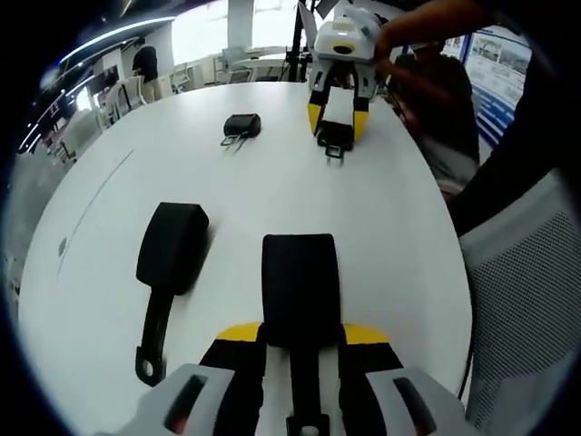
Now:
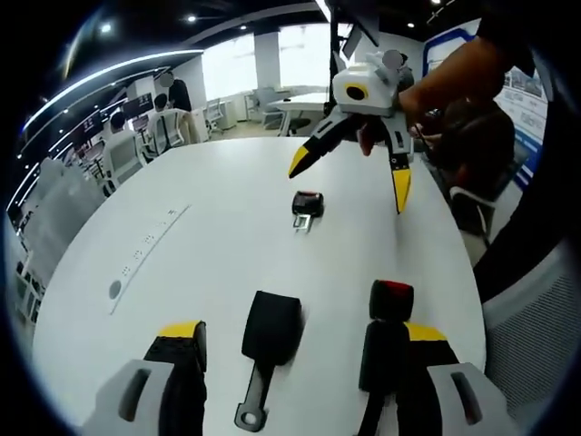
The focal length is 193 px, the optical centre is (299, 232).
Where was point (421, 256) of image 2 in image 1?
[374, 174]
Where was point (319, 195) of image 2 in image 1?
[254, 116]
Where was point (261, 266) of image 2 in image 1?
[181, 187]
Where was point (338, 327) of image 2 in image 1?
[253, 245]
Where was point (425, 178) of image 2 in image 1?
[387, 114]
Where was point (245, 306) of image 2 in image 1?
hidden
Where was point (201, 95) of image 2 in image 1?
[169, 61]
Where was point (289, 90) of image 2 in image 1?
[260, 51]
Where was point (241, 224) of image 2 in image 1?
[172, 154]
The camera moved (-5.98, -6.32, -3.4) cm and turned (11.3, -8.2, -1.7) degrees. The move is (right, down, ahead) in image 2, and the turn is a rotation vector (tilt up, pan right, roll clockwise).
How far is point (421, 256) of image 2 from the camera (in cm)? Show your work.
Match in image 1: (374, 174)
Lens distortion: too large to triangulate
Depth ≈ 25.2 cm
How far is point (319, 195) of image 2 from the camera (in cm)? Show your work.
Match in image 1: (254, 116)
Lens distortion: too large to triangulate
Depth ≈ 32.2 cm
